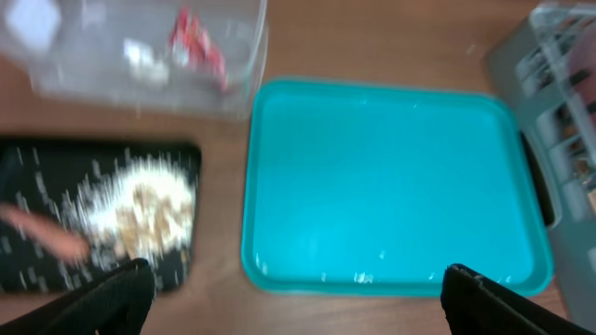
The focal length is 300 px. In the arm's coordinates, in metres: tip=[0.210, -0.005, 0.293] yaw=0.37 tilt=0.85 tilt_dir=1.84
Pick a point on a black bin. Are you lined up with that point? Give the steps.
Black bin: pixel (56, 177)
Where the gripper would land, going straight down: (269, 286)
Offset right in the picture ≈ -0.279 m
Offset up in the picture ≈ 0.127 m
Picture right, in the arm's axes = (cos(yaw), sin(yaw)) = (cos(0.37), sin(0.37)) = (0.932, 0.362)
Picture up, in the arm's axes = (-sin(yaw), cos(yaw)) = (-0.362, 0.932)
Move = offset right × picture right + offset up × picture up = -0.279 × (0.932, 0.362) + 0.127 × (-0.362, 0.932) = (-0.306, 0.017) m
New position = tip + move = (0.210, -0.005) + (-0.306, 0.017) = (-0.096, 0.012) m
Distance to move = √((-0.306)² + 0.017²) = 0.306 m
Lined up (within 0.02 m)? 0.306 ≥ 0.02, so no
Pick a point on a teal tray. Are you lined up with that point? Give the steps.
Teal tray: pixel (391, 177)
Where the gripper would land, going straight down: (269, 286)
Offset right in the picture ≈ 0.170 m
Offset up in the picture ≈ 0.148 m
Picture right, in the arm's axes = (cos(yaw), sin(yaw)) = (cos(0.37), sin(0.37)) = (0.932, 0.362)
Picture up, in the arm's axes = (-sin(yaw), cos(yaw)) = (-0.362, 0.932)
Move = offset right × picture right + offset up × picture up = 0.170 × (0.932, 0.362) + 0.148 × (-0.362, 0.932) = (0.105, 0.199) m
New position = tip + move = (0.210, -0.005) + (0.105, 0.199) = (0.315, 0.194) m
Distance to move = √(0.105² + 0.199²) = 0.225 m
Lined up (within 0.02 m)? 0.225 ≥ 0.02, so no
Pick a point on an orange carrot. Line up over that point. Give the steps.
Orange carrot: pixel (42, 232)
Where the gripper would land, going straight down: (269, 286)
Offset right in the picture ≈ -0.274 m
Offset up in the picture ≈ 0.057 m
Picture right, in the arm's axes = (cos(yaw), sin(yaw)) = (cos(0.37), sin(0.37)) = (0.932, 0.362)
Picture up, in the arm's axes = (-sin(yaw), cos(yaw)) = (-0.362, 0.932)
Move = offset right × picture right + offset up × picture up = -0.274 × (0.932, 0.362) + 0.057 × (-0.362, 0.932) = (-0.276, -0.046) m
New position = tip + move = (0.210, -0.005) + (-0.276, -0.046) = (-0.066, -0.051) m
Distance to move = √((-0.276)² + (-0.046)²) = 0.280 m
Already lined up (within 0.02 m)? 0.280 ≥ 0.02, so no
